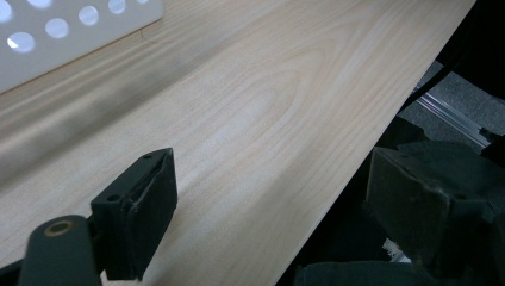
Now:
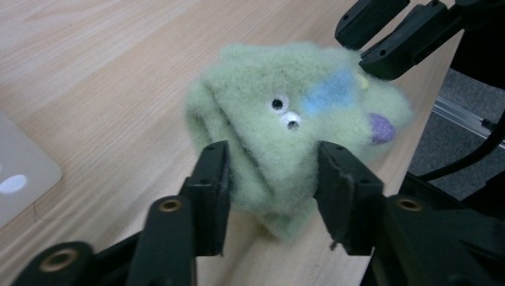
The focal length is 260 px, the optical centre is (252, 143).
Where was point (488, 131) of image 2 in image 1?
[485, 140]
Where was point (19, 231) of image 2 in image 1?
[131, 44]
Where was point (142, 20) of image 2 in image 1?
out of view
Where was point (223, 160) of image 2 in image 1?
on the gripper
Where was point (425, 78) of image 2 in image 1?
[449, 13]
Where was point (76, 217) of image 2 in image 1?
[173, 44]
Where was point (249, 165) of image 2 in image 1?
moved
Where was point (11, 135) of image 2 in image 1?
out of view
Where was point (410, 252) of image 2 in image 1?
on the gripper
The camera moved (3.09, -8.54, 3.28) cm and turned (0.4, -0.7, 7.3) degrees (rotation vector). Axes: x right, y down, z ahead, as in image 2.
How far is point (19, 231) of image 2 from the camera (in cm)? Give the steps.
In image 1: (131, 44)
Lens distortion: small
Corrected for the turn = (131, 44) rotated by (-0.4, 0.7, -7.3) degrees = (124, 62)
Parallax in y = 62 - 231 = -169 px
Pixels from centre = 62 - 143 = -81 px
Depth = (focal length * move down - pixels from centre * move ahead) / parallax = (260 * (-8.54) - (-81) * 3.28) / (-169) = (-2220.4 - (-265.68)) / (-169) = -1954.72 / (-169) = 11.6 cm
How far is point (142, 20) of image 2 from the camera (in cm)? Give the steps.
In image 1: out of view, so can't triangulate
Depth by eye: about 18.8 cm
